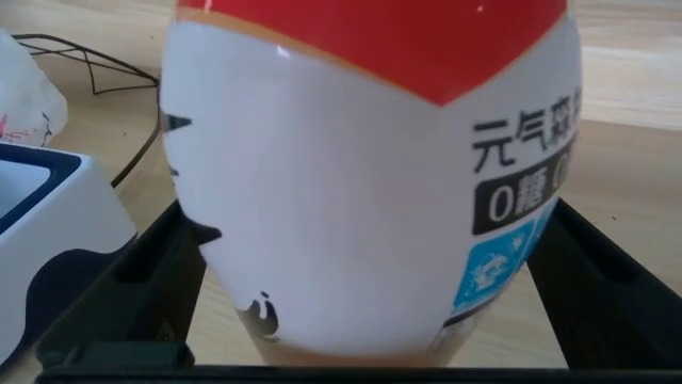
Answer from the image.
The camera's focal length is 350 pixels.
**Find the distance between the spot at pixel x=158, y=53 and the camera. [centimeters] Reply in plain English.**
The depth of the spot at pixel x=158, y=53 is 49.3 cm.

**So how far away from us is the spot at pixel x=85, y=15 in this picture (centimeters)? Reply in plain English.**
The spot at pixel x=85, y=15 sits 48.7 cm from the camera.

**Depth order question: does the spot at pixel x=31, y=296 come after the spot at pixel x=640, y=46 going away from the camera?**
no

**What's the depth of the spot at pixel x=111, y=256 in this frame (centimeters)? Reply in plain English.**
Along the camera's viewing axis, the spot at pixel x=111, y=256 is 21.6 cm out.

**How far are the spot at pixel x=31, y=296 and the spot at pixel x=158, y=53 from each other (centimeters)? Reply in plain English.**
Measured point to point, the spot at pixel x=31, y=296 and the spot at pixel x=158, y=53 are 41.9 cm apart.

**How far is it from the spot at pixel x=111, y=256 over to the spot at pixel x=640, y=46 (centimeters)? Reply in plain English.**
Between the spot at pixel x=111, y=256 and the spot at pixel x=640, y=46, the distance is 44.0 cm.

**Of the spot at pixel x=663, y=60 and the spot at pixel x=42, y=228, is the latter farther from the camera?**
no

